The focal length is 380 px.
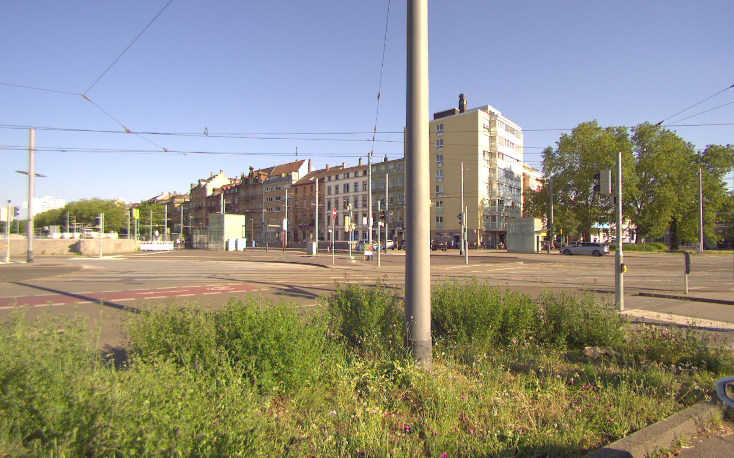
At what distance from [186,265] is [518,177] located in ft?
223

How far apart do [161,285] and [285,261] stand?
1175 cm

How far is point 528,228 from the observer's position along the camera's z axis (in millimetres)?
46683

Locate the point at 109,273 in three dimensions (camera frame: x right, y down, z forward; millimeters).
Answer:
(-10424, 1614, 15063)

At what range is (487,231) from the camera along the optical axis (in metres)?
66.9

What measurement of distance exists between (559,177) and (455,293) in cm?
6915

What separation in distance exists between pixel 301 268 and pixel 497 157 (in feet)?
187

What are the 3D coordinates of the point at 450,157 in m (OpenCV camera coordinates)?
(14.36, -12.73, 66.59)

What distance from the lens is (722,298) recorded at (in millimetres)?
9480

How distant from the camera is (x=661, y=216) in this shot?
57343 mm

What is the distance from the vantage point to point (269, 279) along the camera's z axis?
13.4m

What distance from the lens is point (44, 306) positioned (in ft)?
26.1

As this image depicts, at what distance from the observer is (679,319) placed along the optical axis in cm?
710

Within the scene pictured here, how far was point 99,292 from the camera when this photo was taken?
32.0ft

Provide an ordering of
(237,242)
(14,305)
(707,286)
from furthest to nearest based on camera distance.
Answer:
(237,242)
(707,286)
(14,305)

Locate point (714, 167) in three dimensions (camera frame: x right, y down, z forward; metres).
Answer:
(55.25, -9.91, 60.32)

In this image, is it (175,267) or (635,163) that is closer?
(175,267)

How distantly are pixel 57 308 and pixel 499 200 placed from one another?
66.8 metres

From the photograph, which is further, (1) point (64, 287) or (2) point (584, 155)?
(2) point (584, 155)

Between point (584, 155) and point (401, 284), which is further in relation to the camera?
point (584, 155)

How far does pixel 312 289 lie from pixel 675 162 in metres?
67.1

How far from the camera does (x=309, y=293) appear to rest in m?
10.0

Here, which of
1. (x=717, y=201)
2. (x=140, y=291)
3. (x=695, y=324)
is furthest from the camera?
(x=717, y=201)
